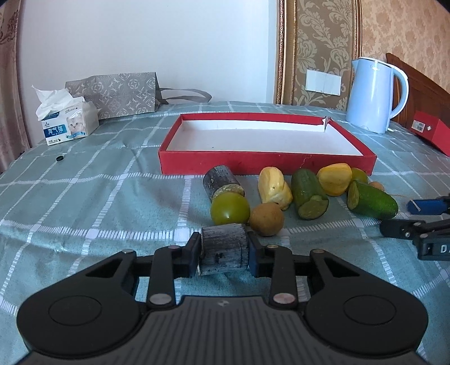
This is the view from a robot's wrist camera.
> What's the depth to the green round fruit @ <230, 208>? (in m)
0.170 m
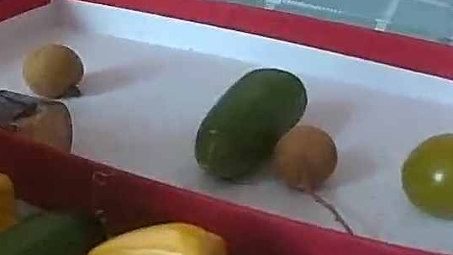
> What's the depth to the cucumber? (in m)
0.264 m
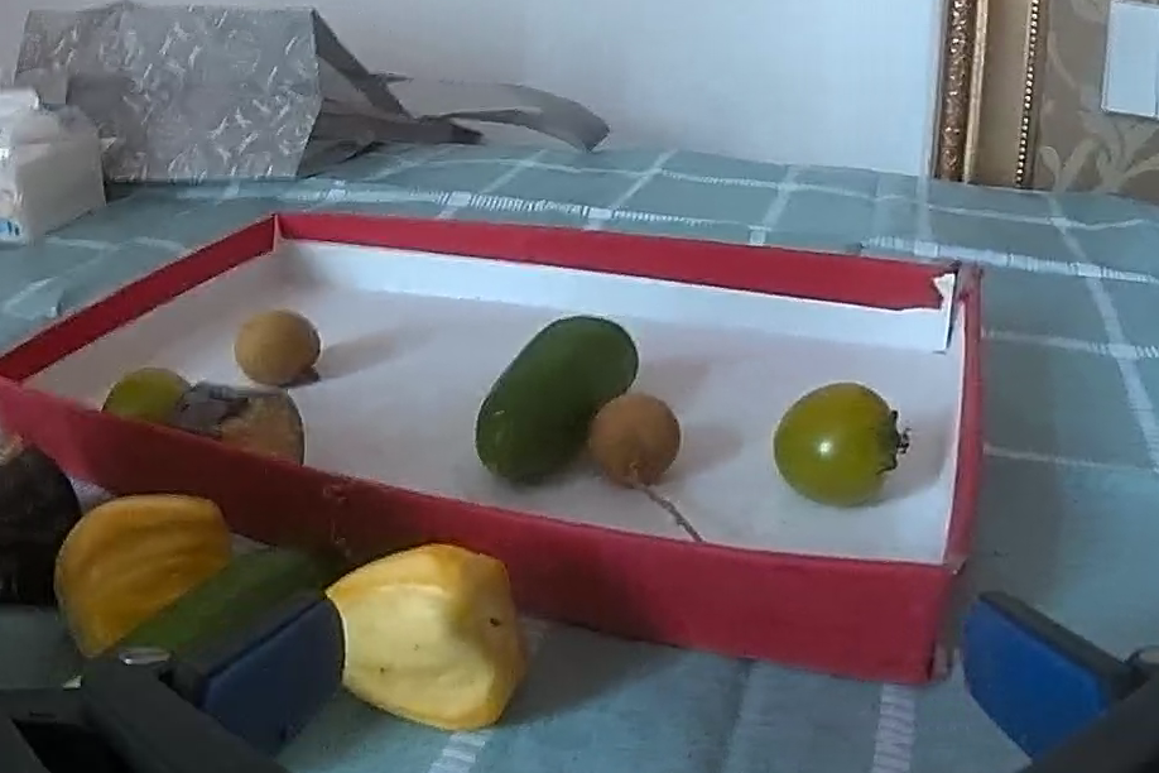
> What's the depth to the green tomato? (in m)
0.252 m
